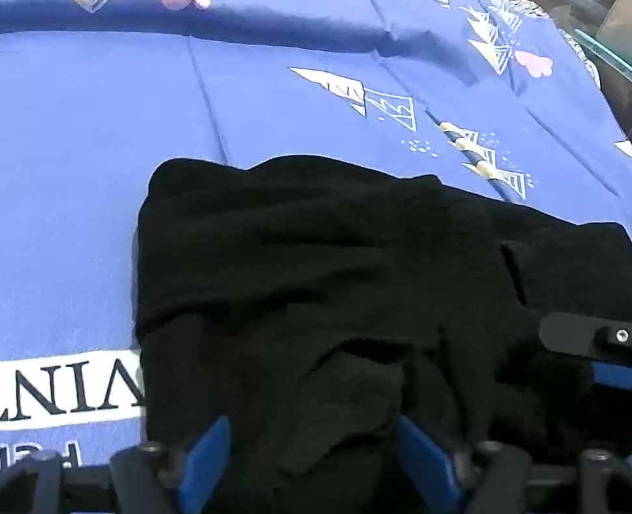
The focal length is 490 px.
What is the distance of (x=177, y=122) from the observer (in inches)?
15.21

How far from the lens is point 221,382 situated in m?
0.19

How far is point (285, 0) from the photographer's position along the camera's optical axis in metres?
0.58

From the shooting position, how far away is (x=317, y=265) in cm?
23.5

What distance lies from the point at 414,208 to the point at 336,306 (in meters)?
0.08

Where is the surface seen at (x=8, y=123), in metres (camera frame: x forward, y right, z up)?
(0.322, -0.241, 0.112)

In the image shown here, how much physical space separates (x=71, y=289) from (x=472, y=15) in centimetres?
78.5

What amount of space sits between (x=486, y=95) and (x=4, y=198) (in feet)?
2.18

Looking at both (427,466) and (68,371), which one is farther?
(68,371)

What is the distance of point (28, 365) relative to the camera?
0.629 feet

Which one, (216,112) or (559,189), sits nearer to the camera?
(216,112)

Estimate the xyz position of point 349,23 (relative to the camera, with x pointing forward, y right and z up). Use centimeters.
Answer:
(61.5, 4.5, 32.1)

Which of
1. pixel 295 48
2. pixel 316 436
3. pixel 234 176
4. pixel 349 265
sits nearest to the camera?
pixel 316 436

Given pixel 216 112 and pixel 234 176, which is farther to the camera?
pixel 216 112

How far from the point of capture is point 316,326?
0.21 metres

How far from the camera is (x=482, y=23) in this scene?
29.54 inches

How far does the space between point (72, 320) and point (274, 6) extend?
1.636 feet

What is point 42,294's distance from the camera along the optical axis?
0.22 metres

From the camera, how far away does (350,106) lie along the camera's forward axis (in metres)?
0.50

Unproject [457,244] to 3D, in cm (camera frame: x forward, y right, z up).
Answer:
(26.6, 7.8, 0.8)

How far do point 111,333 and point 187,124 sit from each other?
0.22m

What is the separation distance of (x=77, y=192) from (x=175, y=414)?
0.591 feet

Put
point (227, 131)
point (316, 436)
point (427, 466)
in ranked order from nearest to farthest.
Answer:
point (427, 466) → point (316, 436) → point (227, 131)
